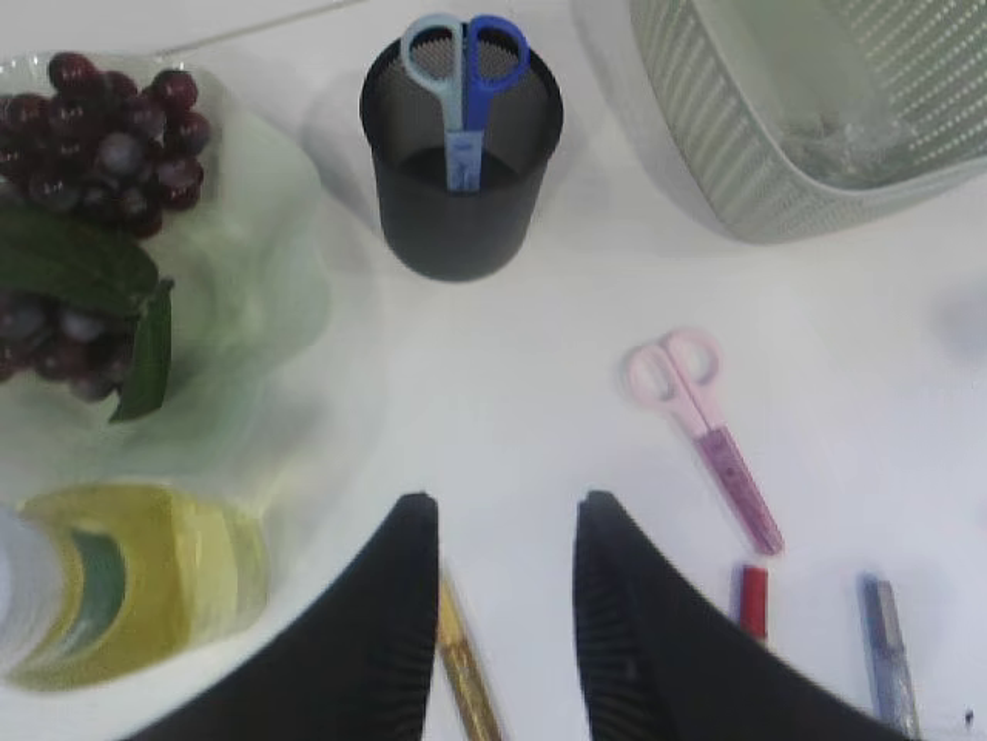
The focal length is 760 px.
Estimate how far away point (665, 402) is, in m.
0.389
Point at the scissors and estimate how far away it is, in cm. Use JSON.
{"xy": [468, 93], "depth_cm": 29.6}
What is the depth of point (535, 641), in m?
0.353
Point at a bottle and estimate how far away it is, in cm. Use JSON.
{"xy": [125, 575], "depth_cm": 20.9}
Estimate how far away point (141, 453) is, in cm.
35.8
